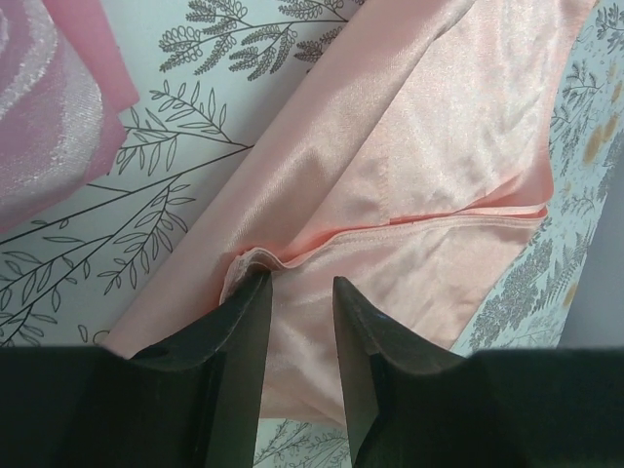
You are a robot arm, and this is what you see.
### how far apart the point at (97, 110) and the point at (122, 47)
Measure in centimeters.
It's about 2.8 cm.

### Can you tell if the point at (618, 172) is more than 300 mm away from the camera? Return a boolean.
true

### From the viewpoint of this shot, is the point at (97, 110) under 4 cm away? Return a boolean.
false

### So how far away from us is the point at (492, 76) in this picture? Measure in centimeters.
That's 22.0 cm.

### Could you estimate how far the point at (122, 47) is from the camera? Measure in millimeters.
103 mm.

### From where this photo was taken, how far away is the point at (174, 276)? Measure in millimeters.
The camera is 132 mm from the point at (174, 276).

